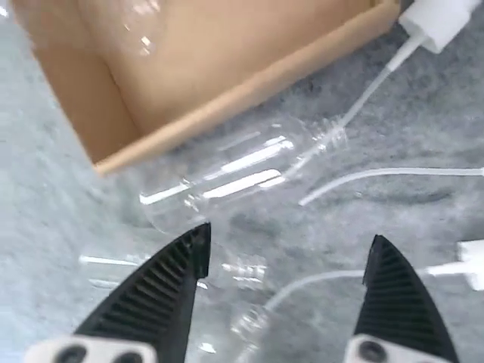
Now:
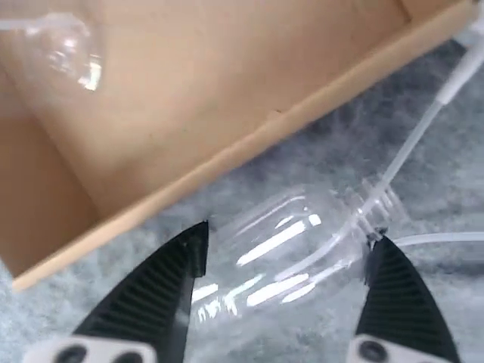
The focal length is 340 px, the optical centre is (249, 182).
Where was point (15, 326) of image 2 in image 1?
[70, 239]
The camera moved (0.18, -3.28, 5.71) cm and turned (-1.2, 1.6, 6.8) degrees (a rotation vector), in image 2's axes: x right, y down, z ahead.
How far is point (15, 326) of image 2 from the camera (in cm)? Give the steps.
In image 1: (70, 239)
Lens distortion: small
Without the rotation = (70, 239) rotated by (1.2, -1.6, -6.8) degrees = (66, 254)
Disparity in y = 254 − 326 = -72 px
Pixels from centre = 254 − 182 = 72 px
Depth = (focal length × move down − pixels from centre × move ahead) ÷ disparity = (340 × (-3.28) − 72 × 5.71) ÷ (-72) = (-1115.2 − 411.12) ÷ (-72) = -1526.32 ÷ (-72) = 21.2 cm
